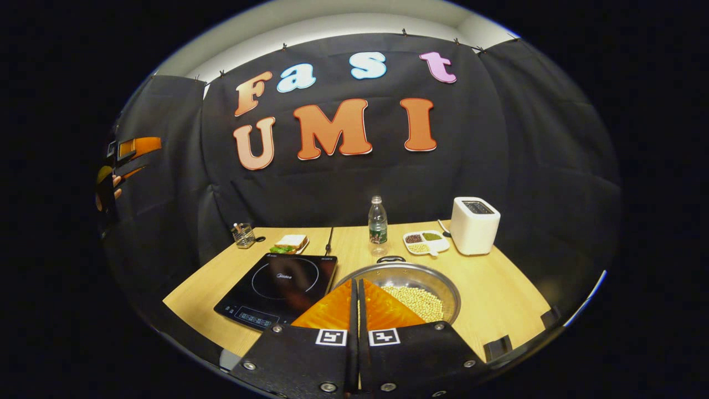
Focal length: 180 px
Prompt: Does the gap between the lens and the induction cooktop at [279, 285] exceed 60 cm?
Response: nope

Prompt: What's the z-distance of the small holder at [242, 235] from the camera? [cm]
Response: 58.3

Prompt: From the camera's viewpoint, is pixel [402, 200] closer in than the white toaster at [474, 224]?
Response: nope

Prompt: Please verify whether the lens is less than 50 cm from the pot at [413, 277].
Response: yep

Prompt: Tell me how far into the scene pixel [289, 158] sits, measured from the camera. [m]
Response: 0.780

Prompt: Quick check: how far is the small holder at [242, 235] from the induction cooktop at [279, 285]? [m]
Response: 0.368

